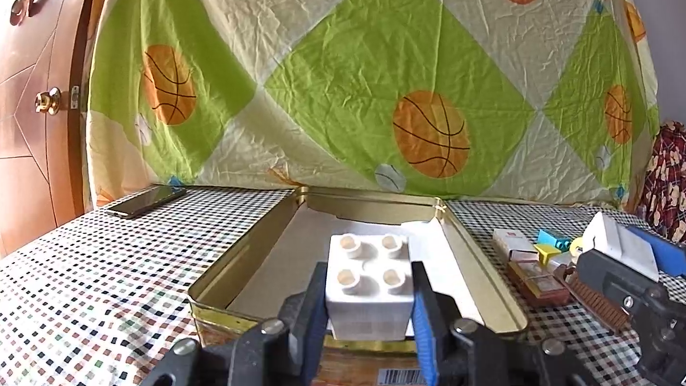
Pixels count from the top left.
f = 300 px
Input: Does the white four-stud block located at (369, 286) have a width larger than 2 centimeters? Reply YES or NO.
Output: YES
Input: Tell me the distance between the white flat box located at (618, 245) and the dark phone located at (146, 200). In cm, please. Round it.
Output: roughly 58 centimeters
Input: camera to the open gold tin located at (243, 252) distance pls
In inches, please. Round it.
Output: roughly 9 inches
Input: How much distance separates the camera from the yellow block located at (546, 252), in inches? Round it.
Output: roughly 12 inches
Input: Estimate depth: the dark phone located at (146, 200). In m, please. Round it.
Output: roughly 0.40 meters
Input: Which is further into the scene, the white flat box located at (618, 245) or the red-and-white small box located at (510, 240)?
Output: the red-and-white small box
